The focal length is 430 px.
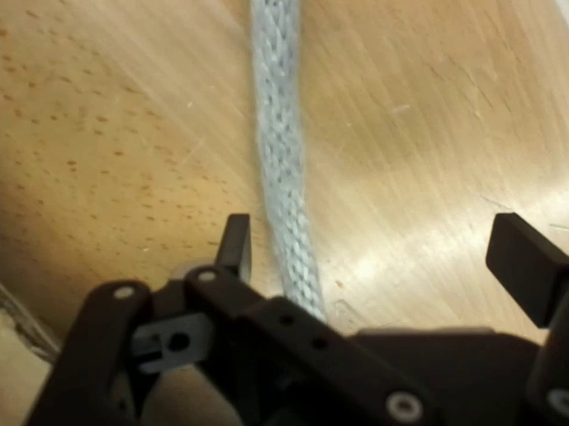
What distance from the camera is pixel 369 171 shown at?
0.624 ft

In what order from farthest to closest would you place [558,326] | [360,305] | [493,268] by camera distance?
1. [360,305]
2. [493,268]
3. [558,326]

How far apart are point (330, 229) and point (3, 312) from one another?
0.13 meters

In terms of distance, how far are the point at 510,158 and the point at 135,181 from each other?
0.17m

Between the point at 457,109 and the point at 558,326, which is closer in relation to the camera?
the point at 558,326

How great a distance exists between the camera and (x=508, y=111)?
0.611ft

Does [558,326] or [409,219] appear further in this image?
[409,219]

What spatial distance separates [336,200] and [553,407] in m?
0.13

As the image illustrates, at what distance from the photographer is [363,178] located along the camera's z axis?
0.19 m

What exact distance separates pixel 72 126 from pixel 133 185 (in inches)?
1.27

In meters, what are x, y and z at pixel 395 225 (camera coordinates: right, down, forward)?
(0.051, 0.006, 0.200)

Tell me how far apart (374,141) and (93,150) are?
11.7cm

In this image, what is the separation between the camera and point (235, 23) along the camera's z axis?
0.17 m

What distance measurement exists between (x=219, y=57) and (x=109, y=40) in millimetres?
41

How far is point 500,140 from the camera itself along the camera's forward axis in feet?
0.62

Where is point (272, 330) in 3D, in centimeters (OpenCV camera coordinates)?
(-0.2, 2.3, 8.6)

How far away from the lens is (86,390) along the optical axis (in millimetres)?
77

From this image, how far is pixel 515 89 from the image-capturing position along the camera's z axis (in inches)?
7.22

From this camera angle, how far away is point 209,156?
184 mm

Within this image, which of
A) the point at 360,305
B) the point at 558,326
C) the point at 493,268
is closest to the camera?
the point at 558,326

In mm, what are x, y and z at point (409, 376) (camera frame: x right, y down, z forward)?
(21, 27, 71)

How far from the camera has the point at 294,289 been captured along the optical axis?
19.9cm

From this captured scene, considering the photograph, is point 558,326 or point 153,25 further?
point 153,25
